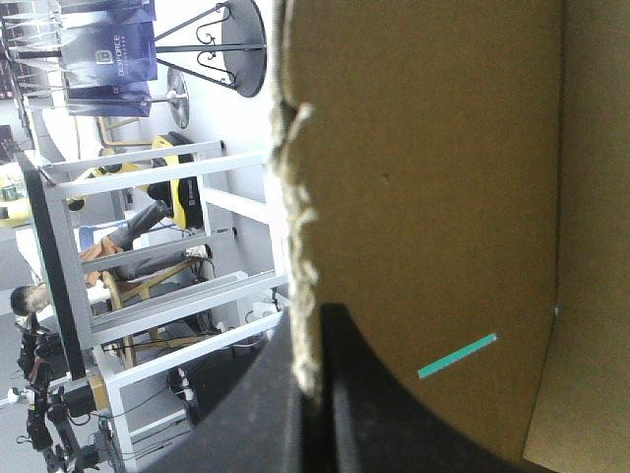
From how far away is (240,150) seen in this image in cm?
274.1

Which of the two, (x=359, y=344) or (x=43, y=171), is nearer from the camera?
(x=359, y=344)

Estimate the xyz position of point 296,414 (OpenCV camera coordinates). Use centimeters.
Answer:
(-0.2, 3.0, 7.3)

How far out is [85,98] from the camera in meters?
2.245

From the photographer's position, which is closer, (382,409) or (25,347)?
(382,409)

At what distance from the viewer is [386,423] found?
69 millimetres

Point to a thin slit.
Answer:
(458, 356)

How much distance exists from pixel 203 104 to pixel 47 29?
1093 millimetres

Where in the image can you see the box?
(423, 177)

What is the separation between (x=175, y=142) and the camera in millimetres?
3472

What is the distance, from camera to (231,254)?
121.52 inches

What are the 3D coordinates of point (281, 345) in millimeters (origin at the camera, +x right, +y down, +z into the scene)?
(-6, 26, 95)

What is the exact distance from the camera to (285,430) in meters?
0.068

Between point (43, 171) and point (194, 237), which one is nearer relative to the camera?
point (43, 171)

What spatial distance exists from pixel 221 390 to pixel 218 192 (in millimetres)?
1104

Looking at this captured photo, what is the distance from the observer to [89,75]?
2168 millimetres

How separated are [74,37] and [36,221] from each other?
2.992 feet

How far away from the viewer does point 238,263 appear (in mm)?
3015

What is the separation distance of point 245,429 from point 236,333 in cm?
208.2
